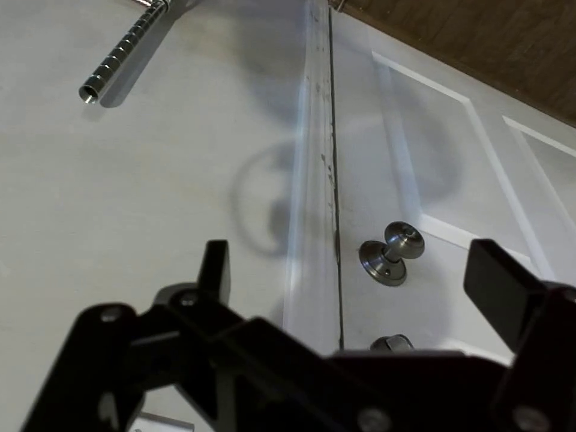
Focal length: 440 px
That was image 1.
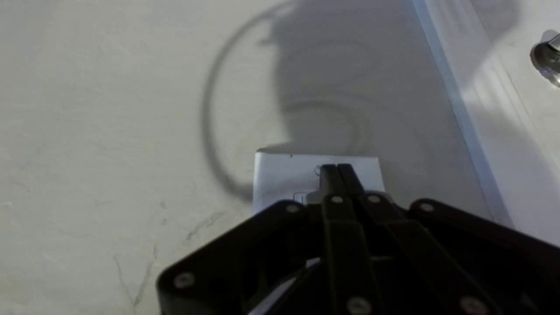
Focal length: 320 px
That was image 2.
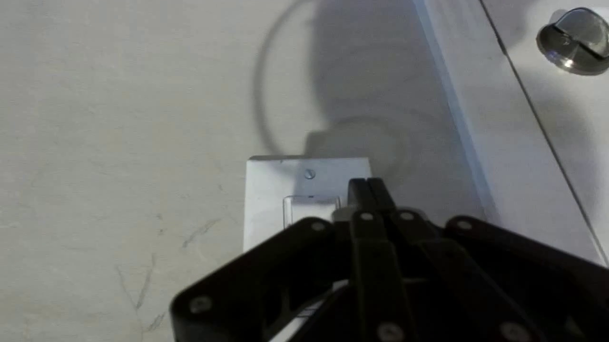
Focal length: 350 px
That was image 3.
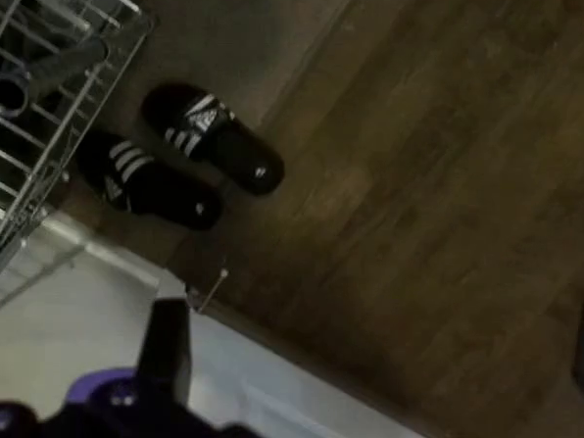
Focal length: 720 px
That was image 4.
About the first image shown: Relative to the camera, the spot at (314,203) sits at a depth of 56.7 cm.
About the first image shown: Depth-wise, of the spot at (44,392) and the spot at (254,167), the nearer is the spot at (44,392).
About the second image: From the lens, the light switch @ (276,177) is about 19.4 cm away.
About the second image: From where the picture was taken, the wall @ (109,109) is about 20.9 cm away.
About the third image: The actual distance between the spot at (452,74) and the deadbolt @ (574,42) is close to 12.2 cm.
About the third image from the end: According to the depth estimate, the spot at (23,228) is 16.8 cm from the camera.
